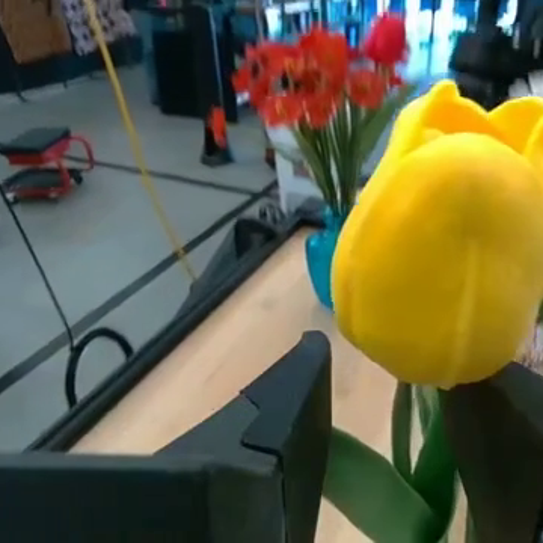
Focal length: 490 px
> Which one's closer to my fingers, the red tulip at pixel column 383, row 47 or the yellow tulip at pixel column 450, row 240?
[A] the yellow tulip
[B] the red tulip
A
